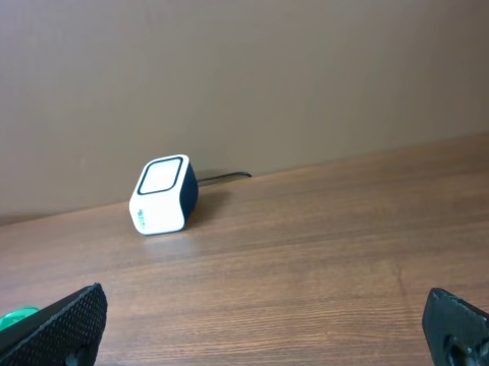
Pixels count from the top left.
How deep is the white barcode scanner relative to the fingertips, in the gripper's pointing direction (centimetres)?
=> 38.2
Relative to my fingertips, how far to the side is the white barcode scanner (centimetres)? Positive means right.
=> -15.8
